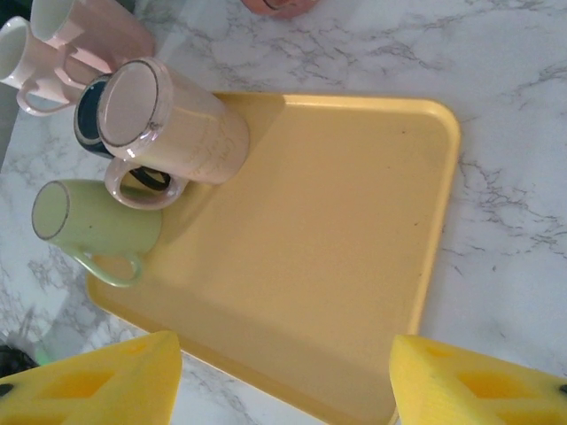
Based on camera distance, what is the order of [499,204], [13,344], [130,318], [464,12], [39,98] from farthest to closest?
[39,98] > [13,344] > [130,318] > [464,12] > [499,204]

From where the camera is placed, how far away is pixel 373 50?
0.314 m

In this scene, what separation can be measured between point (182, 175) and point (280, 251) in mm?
118

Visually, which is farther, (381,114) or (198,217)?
(198,217)

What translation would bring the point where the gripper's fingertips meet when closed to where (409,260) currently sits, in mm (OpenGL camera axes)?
(98, 1, -179)

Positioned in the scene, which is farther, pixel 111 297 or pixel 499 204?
pixel 111 297

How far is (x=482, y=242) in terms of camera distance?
10.00 inches

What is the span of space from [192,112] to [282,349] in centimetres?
21.8

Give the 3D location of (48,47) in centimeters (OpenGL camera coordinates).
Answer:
(-27.9, 19.9, -40.9)

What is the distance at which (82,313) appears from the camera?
44.4cm

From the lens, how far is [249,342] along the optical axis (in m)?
0.327

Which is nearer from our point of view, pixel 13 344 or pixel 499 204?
pixel 499 204

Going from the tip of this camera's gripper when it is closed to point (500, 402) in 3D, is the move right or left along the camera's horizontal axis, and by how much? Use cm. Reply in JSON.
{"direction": "right", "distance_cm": 3.6}

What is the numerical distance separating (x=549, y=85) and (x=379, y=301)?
0.201 metres

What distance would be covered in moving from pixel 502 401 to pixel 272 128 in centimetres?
31.6

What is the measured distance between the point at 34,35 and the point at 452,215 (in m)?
0.486

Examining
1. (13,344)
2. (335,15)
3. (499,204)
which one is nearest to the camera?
(499,204)

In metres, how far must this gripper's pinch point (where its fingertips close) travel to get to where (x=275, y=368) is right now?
0.241

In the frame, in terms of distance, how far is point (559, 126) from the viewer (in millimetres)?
243

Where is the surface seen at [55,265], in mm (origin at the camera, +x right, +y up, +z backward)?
(-320, -70, -485)

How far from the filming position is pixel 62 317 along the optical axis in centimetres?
46.3

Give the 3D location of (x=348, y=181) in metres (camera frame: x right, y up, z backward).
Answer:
(0.057, 0.030, -0.305)

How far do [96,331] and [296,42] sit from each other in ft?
1.345

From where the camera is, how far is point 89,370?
0.232 ft

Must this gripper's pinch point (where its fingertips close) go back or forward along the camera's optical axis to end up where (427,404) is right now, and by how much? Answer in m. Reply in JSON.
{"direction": "back", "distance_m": 0.023}

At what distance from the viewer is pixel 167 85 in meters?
0.264

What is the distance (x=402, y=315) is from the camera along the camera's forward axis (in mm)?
269
